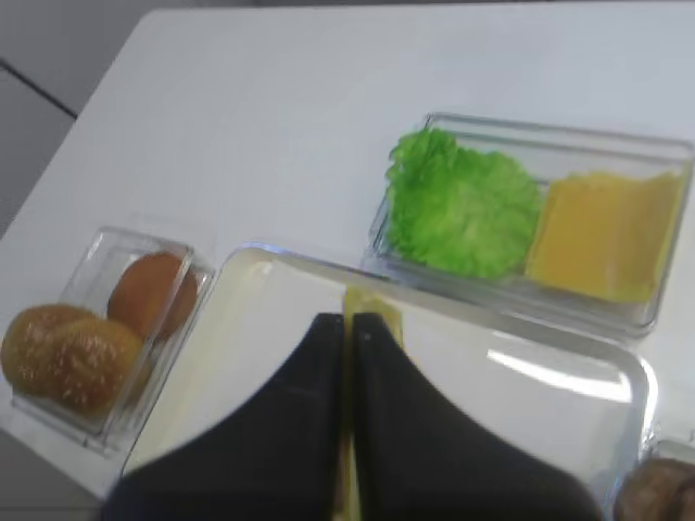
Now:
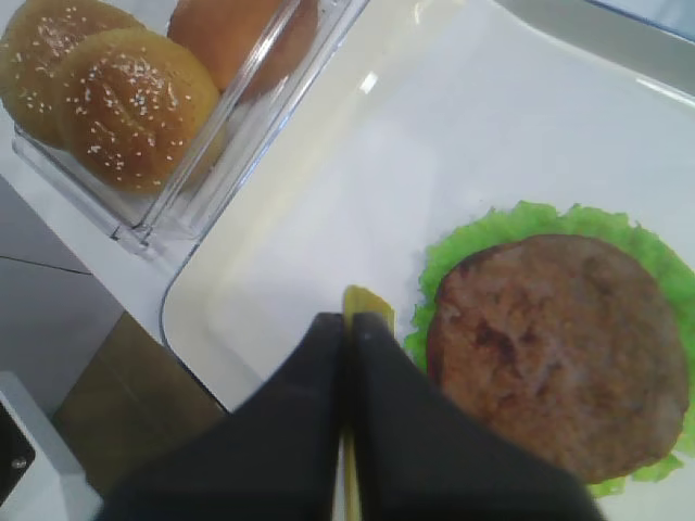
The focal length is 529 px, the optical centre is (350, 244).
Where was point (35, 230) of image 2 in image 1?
[3, 475]
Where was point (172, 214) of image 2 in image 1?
[121, 423]
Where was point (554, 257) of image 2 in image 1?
hidden
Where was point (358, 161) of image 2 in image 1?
[229, 362]
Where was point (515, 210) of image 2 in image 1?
hidden
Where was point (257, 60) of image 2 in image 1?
[160, 320]
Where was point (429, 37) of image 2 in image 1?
[258, 284]
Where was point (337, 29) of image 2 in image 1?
[207, 290]
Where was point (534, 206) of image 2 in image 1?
hidden
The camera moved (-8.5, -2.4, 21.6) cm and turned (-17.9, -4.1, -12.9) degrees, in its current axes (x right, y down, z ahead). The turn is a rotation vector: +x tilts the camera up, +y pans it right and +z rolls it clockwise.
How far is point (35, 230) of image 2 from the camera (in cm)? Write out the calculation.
Match in image 1: (3, 475)
Lens distortion: small
Corrected for the turn = (3, 475) rotated by (17.9, 4.1, 12.9) degrees = (52, 223)
Shift in x = 52 - 35 = 17 px
Pixels from centre = 52 - 350 = -298 px
Depth = (focal length × move right - pixels from centre × move ahead) / shift = (529 × (-8.5) - (-298) × 21.6) / 17 = (-4496.5 - (-6436.8)) / 17 = 1940.3 / 17 = 114.1 cm
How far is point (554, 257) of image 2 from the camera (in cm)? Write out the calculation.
Match in image 1: hidden, so can't triangulate
Estimated depth ≈ 20.1 cm
